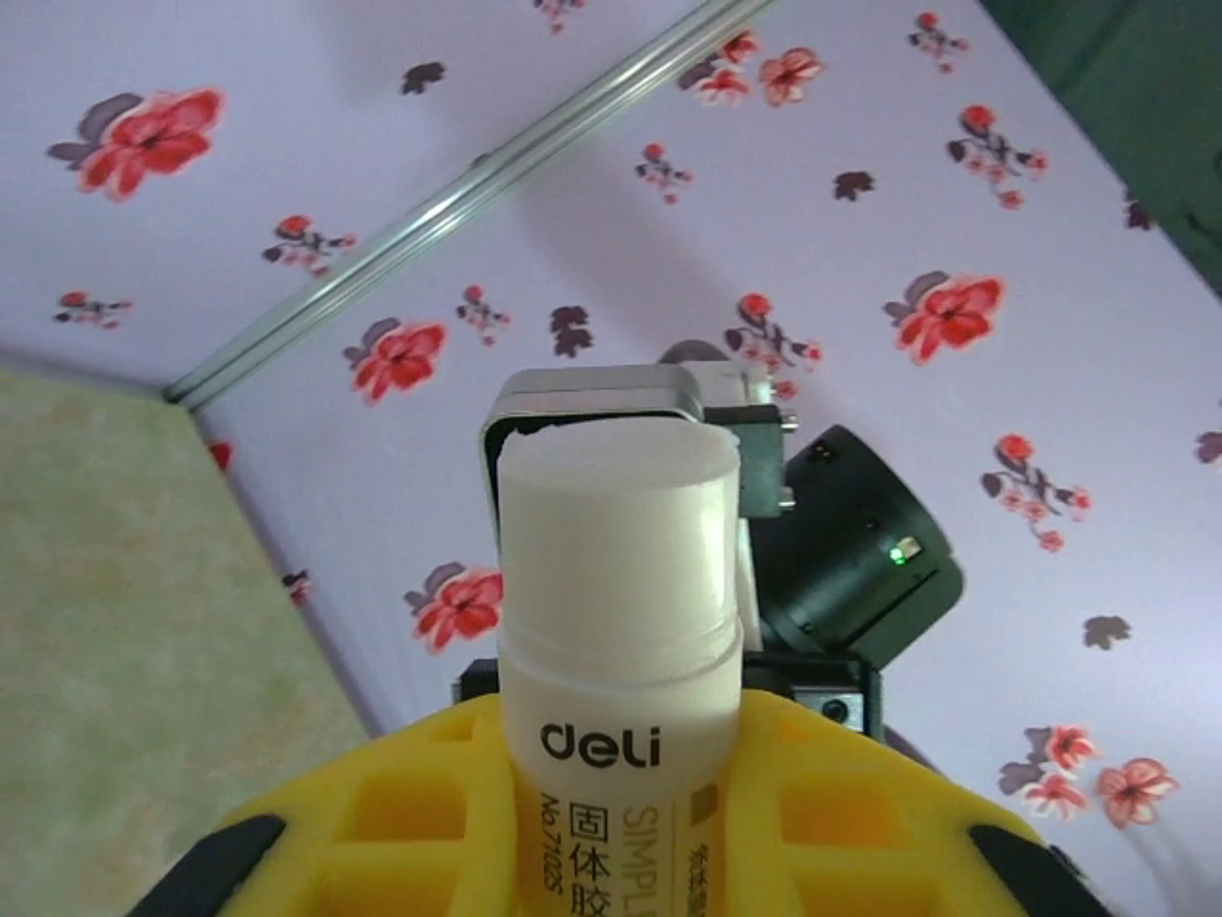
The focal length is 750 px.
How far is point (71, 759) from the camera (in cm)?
45.0
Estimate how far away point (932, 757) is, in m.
0.72
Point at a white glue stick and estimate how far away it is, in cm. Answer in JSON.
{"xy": [621, 631], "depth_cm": 6.4}
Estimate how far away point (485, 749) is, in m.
0.08
